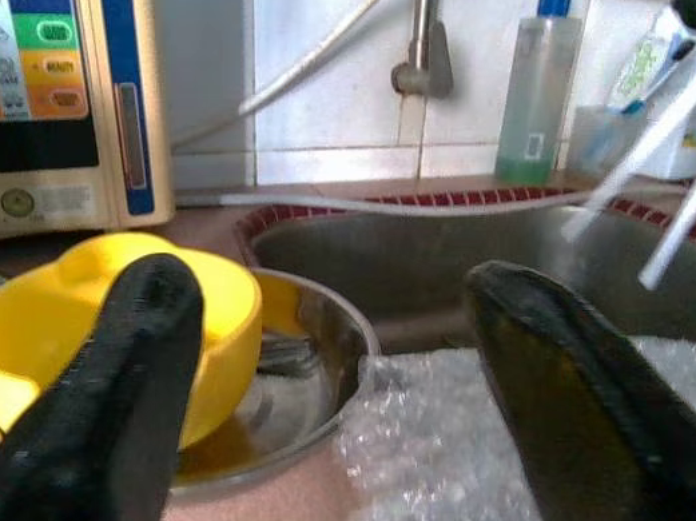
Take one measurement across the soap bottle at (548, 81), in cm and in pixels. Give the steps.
Physical size: about 6.3 cm
Opposite edges: (511, 74), (570, 86)
Size in the image = sqrt((570 - 511)^2 + (86 - 74)^2) = 60 px
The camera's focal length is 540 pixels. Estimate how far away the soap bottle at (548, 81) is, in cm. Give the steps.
Distance from the camera = focal length * physical size / size in the image = 540 * 6.3 / 60 = 56.7 cm
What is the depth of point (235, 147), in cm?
54.0
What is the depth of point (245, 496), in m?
0.192
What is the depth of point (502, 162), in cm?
60.9
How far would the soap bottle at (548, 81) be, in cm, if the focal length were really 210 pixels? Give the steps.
Distance from the camera = focal length * physical size / size in the image = 210 * 6.3 / 60 = 22.1 cm
